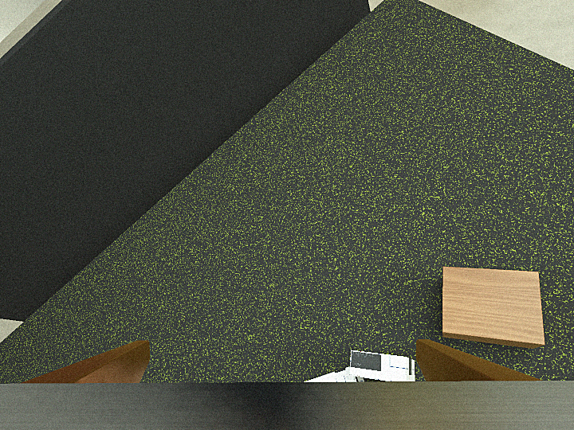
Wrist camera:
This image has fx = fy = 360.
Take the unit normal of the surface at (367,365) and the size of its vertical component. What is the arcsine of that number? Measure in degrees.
90 degrees
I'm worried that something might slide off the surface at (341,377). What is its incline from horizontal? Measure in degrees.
0 degrees
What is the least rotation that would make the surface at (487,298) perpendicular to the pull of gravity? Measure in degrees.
0 degrees
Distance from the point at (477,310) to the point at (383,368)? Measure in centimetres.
10.1 centimeters
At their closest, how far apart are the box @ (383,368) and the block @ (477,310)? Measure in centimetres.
3.7 centimeters
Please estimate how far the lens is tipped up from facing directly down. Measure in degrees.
32 degrees
